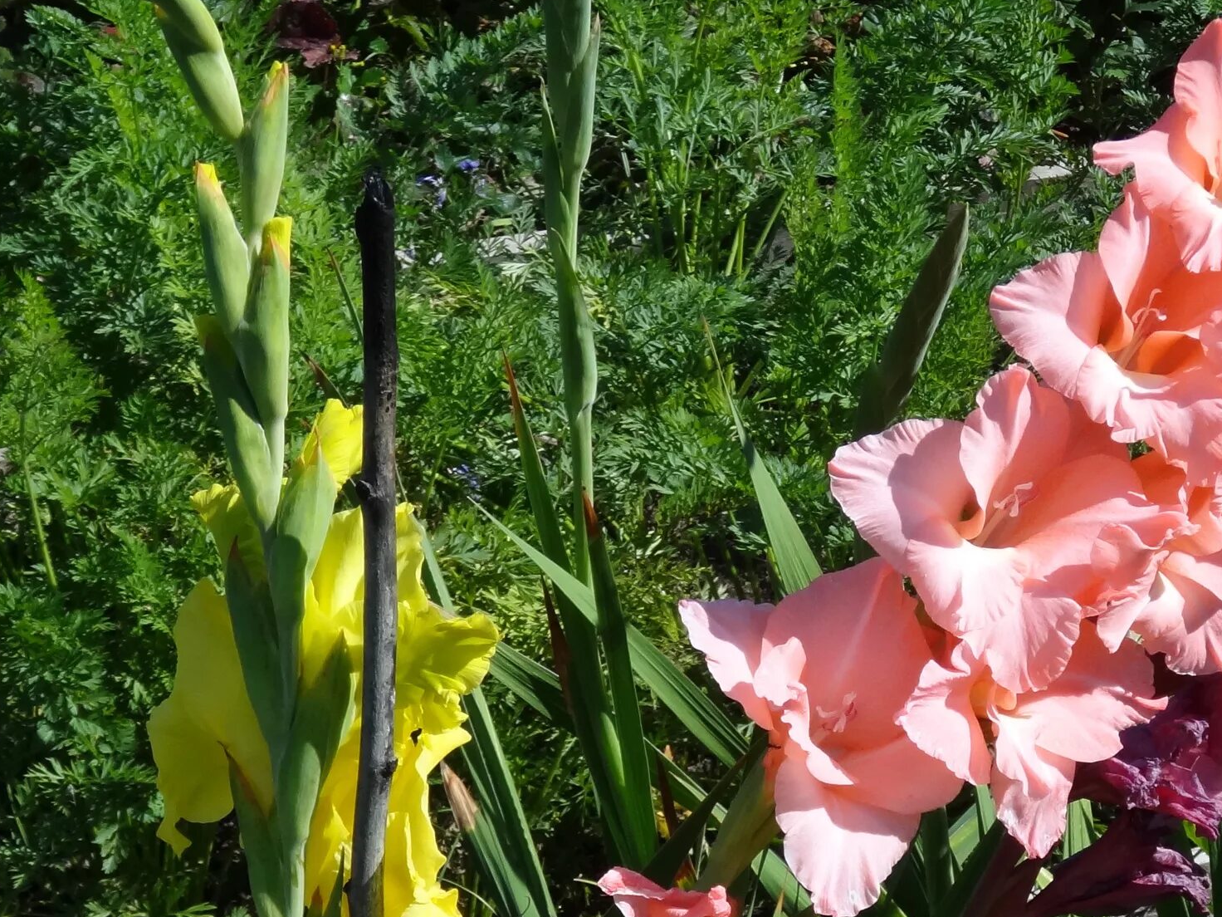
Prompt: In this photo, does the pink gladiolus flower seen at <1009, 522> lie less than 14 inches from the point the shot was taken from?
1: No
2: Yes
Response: 1

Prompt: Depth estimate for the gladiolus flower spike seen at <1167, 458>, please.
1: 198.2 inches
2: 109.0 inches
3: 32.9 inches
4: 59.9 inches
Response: 3

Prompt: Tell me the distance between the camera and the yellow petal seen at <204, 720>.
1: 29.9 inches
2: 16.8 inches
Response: 1

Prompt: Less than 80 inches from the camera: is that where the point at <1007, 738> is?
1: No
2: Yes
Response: 2

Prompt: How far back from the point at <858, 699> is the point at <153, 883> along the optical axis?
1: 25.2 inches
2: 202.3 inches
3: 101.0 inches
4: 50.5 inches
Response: 1

